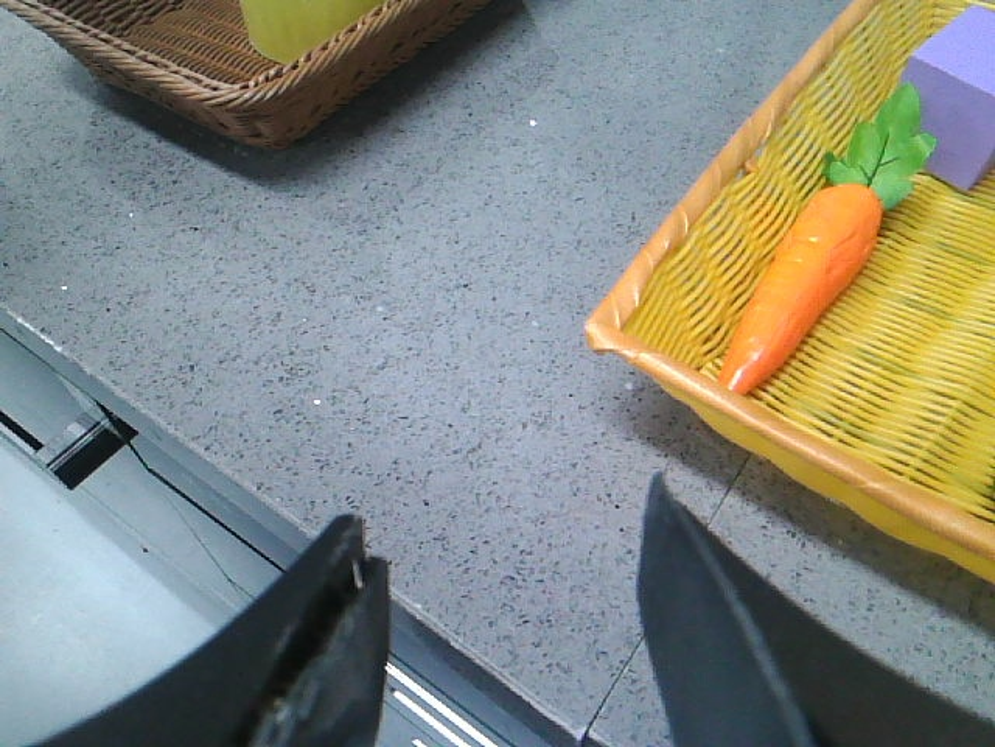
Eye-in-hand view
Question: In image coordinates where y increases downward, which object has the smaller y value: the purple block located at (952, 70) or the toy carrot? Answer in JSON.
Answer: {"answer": "the purple block"}

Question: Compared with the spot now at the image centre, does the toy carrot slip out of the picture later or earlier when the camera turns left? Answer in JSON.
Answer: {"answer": "earlier"}

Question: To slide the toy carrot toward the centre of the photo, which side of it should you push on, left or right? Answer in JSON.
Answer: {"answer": "right"}

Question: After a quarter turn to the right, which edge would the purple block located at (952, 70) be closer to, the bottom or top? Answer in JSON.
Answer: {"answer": "bottom"}

